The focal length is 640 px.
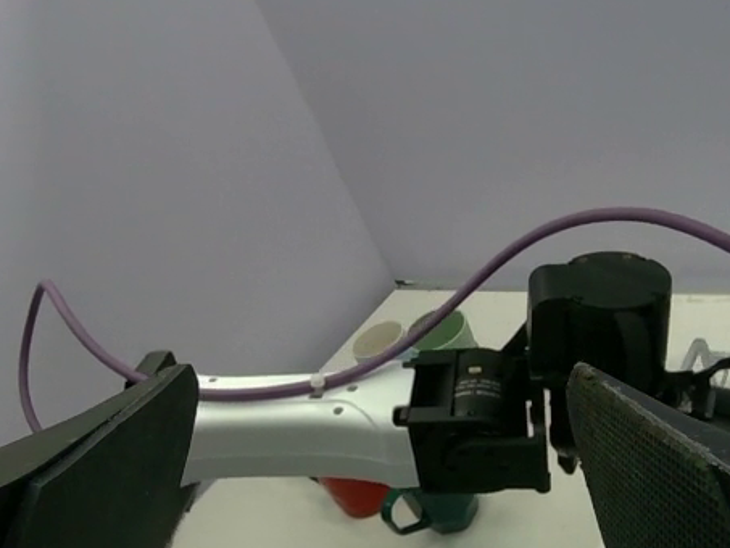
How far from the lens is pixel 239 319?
1.053 metres

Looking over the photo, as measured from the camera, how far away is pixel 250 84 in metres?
1.070

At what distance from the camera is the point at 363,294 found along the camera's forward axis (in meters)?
1.244

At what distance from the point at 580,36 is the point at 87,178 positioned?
680mm

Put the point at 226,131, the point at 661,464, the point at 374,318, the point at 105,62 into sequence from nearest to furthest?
1. the point at 661,464
2. the point at 105,62
3. the point at 226,131
4. the point at 374,318

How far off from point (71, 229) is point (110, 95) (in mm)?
201

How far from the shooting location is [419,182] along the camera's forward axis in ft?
3.559

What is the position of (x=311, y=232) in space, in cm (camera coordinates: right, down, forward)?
(-9.6, -7.4, 115.7)

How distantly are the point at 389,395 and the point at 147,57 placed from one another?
781 mm

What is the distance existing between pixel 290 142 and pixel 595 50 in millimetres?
551

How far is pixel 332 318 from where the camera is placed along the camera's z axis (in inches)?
46.85

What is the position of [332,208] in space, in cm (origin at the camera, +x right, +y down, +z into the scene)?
(-6.0, -12.2, 119.1)

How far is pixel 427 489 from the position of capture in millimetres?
360

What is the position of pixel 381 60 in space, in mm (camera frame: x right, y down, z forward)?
(25, -329, 978)

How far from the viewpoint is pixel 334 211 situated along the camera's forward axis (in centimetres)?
119.4

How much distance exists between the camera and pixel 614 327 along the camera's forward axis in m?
0.294

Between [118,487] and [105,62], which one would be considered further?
[105,62]

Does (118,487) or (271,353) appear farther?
(271,353)

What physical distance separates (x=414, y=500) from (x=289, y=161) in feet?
2.177

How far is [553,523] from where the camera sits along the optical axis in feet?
2.100

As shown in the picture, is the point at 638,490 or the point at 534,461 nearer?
the point at 638,490

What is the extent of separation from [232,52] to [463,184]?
1.430ft

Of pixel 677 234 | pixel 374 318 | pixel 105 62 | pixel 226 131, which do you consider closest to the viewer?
pixel 677 234
